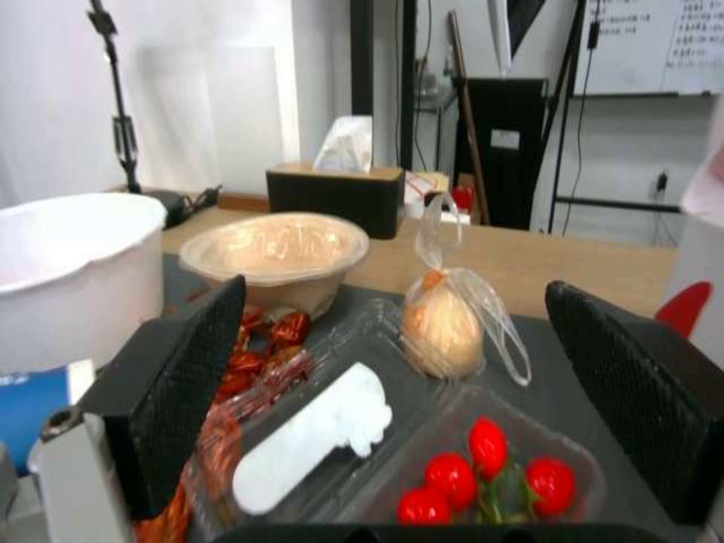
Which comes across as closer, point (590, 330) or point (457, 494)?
point (590, 330)

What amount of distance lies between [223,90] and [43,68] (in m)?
0.520

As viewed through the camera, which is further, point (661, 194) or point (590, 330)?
point (661, 194)

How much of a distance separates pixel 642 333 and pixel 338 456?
0.225 meters

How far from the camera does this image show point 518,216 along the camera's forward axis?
8.268ft

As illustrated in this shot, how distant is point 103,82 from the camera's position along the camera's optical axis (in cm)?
81.0

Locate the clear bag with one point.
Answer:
(443, 332)

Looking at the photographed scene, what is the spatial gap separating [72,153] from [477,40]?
2.129 m

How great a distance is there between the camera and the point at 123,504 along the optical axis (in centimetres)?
6.9

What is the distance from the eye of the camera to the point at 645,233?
2.291m

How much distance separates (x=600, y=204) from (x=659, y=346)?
105.96 inches

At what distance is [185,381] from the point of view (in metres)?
0.087

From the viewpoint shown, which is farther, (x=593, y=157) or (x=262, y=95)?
(x=593, y=157)

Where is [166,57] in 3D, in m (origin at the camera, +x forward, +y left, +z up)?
(0.748, 0.406, 0.333)

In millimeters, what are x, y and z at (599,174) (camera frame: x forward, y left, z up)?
(2277, -1492, 462)

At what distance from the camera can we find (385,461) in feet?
0.877

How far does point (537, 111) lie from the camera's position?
225.7cm

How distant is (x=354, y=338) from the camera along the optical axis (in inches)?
15.22
